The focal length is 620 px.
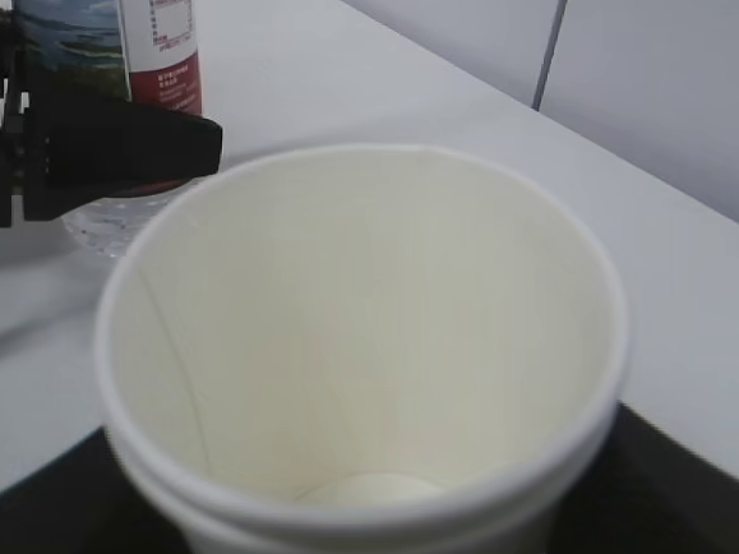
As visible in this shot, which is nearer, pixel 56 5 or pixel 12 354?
pixel 56 5

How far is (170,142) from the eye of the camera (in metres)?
0.230

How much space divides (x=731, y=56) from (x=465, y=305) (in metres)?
0.277

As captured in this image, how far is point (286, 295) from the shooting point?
120mm

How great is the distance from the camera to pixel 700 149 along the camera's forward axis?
13.45 inches

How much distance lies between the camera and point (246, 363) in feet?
0.392

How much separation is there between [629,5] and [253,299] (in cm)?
31.9

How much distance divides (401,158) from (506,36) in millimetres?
352

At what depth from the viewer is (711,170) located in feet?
1.119

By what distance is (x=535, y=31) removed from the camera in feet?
1.305

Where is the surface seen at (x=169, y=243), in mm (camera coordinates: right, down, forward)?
(-31, -5, 97)

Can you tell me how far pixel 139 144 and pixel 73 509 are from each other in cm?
18.1

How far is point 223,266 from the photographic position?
0.355 feet

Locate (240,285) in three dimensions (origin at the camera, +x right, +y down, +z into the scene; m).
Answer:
(-0.023, 0.001, 0.113)

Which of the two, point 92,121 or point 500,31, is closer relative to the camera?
point 92,121

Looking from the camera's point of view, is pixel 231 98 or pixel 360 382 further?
pixel 231 98

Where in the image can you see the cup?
(358, 368)

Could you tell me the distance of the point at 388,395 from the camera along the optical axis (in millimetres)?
140
